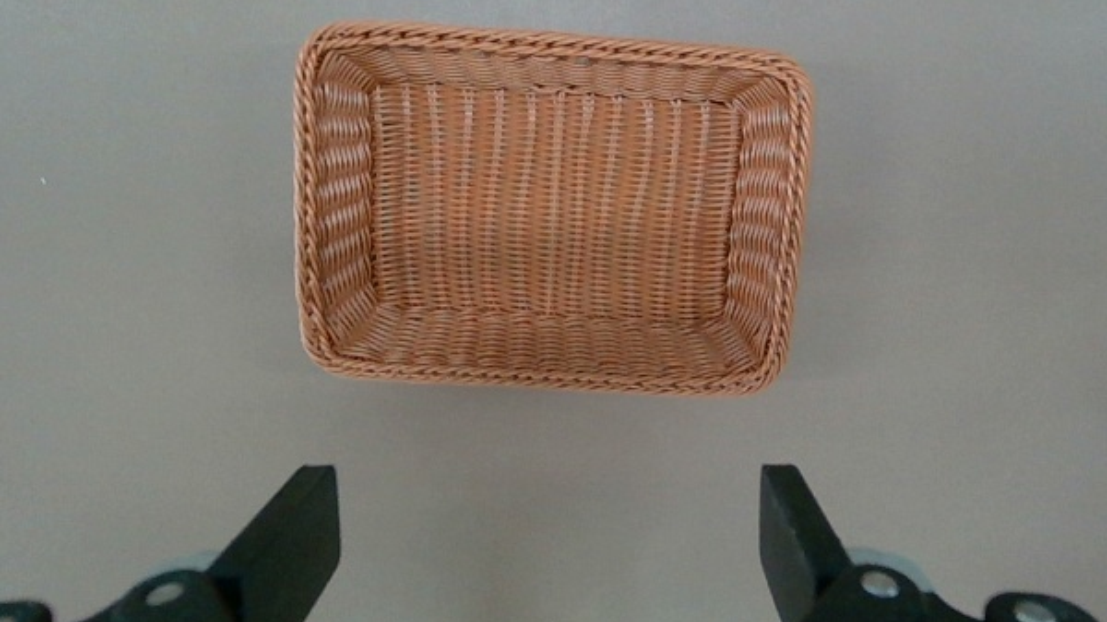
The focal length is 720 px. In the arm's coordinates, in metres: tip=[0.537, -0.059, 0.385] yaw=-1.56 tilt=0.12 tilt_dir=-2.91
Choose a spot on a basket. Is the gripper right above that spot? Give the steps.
Basket: pixel (547, 211)
Going straight down, the gripper lands at: (568, 191)
Error right in the picture ≈ -0.017 m
Error up in the picture ≈ -0.015 m
Picture right, in the arm's axes = (cos(yaw), sin(yaw)) = (cos(-1.56), sin(-1.56)) = (0.011, -1.000)
Picture up, in the arm's axes = (-sin(yaw), cos(yaw)) = (1.000, 0.011)
Move = error right · picture right + error up · picture up = -0.017 · (0.011, -1.000) + (-0.015) · (1.000, 0.011) = (-0.015, 0.017) m
Goal = tip + move = (0.537, -0.059) + (-0.015, 0.017) = (0.522, -0.042) m
Length of the move = √((-0.015)² + 0.017²) = 0.023 m
Lined up (within 0.02 m)? 0.023 ≥ 0.02, so no
